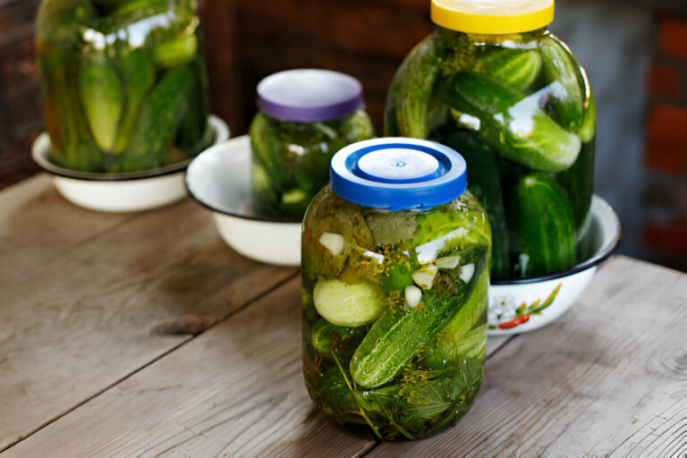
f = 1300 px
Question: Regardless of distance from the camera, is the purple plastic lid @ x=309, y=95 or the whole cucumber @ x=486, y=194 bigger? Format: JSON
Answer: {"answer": "whole cucumber"}

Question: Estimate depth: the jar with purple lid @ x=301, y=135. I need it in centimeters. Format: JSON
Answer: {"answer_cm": 110.6}

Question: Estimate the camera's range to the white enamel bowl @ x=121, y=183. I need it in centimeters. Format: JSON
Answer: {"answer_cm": 122.9}

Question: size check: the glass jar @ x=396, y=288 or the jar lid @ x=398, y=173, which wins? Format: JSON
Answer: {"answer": "glass jar"}

